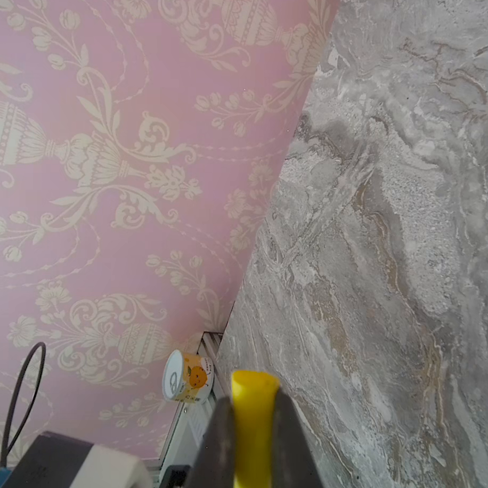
If you stretched a string from the yellow cap at (255, 387) straight to the small can at (188, 377), how long would it be in meters? -> 0.56 meters
What does the small can measure across in meters? -> 0.09 meters
between the small can and the yellow cap which is further from camera -> The small can
